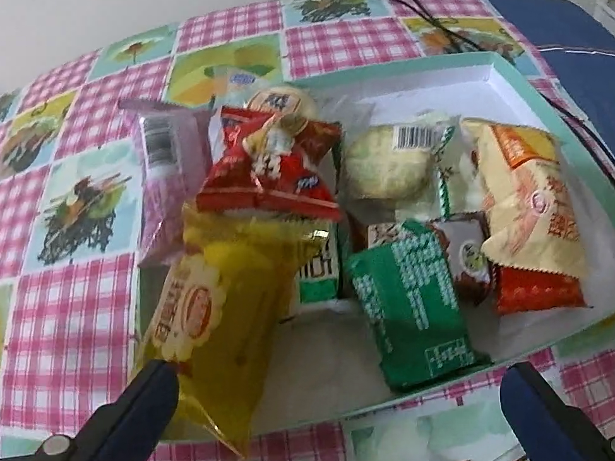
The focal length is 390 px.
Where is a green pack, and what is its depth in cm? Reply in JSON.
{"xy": [411, 302], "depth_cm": 16.6}
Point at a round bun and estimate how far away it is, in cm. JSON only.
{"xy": [386, 167], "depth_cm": 21.7}
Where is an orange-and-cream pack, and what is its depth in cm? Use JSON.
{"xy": [531, 208], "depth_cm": 18.7}
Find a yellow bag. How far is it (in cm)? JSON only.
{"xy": [216, 315], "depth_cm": 14.3}
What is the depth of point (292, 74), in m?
0.325
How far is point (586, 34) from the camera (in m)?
0.378
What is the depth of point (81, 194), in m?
0.283
